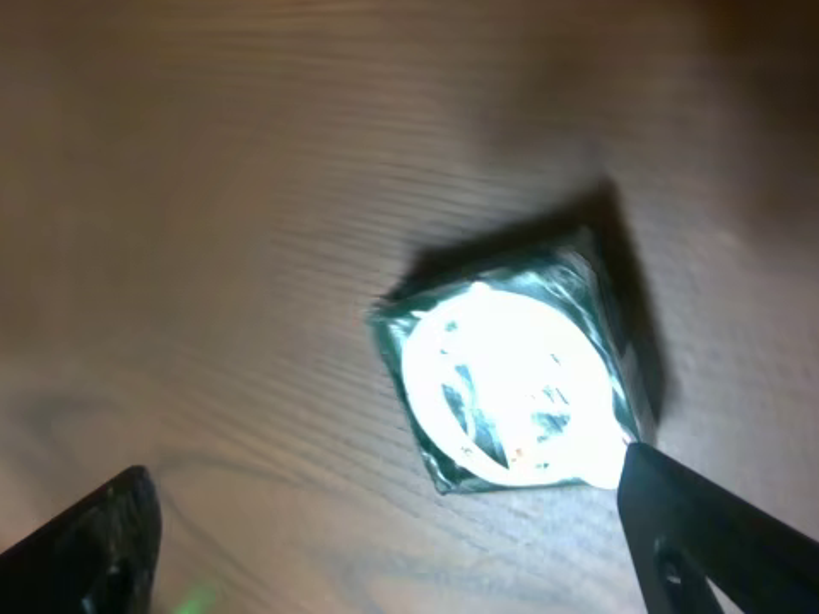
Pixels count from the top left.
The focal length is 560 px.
1. how far r the fingers from the green packet
Round it.
6 centimetres.
